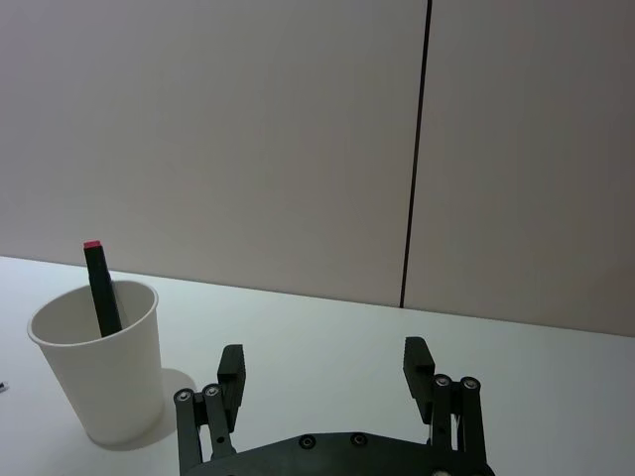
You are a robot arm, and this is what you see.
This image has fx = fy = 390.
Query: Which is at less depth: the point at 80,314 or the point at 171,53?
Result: point at 80,314
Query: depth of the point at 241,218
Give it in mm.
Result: 518
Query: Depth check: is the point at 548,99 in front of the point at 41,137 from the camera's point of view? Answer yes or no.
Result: yes
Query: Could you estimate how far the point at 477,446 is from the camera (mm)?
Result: 122
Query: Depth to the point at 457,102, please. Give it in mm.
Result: 401
